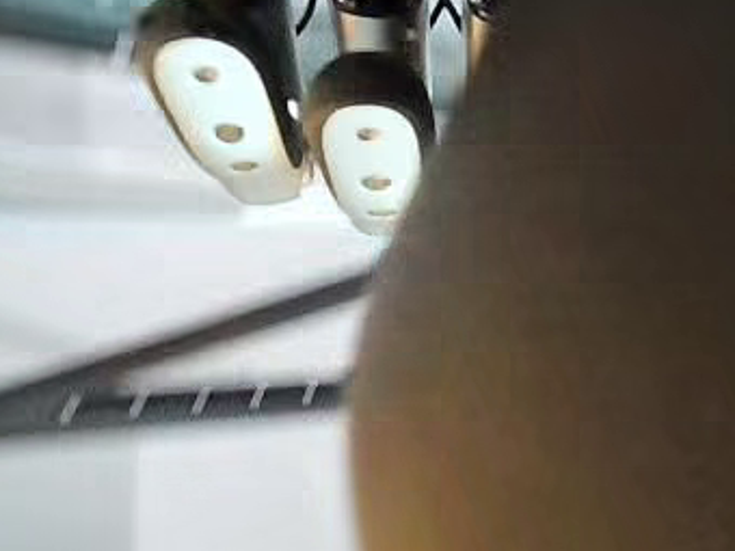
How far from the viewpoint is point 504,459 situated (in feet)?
0.194

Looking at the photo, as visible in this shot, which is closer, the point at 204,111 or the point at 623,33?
the point at 623,33

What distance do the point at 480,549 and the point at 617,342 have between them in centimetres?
2.4

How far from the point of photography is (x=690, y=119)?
49 millimetres

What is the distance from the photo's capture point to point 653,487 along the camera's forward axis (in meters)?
0.050

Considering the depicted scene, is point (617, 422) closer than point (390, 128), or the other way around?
point (617, 422)

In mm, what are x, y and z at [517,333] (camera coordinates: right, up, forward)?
(14, -6, 59)

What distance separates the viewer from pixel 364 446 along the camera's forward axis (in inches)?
2.92

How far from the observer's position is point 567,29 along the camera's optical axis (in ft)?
0.190

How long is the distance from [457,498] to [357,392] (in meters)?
0.020

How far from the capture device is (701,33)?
4.8cm

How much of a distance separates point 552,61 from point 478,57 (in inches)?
0.49

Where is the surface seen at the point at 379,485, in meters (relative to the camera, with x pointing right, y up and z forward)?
(0.002, -0.023, 0.071)

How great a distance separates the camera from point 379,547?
0.230 feet

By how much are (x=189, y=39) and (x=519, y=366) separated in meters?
0.065

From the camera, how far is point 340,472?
1.022m

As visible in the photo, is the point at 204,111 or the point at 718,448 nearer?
the point at 718,448

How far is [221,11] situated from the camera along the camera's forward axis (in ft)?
0.299

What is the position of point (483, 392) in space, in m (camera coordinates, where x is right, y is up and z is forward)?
(0.011, -0.011, 0.061)

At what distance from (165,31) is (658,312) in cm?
7.6
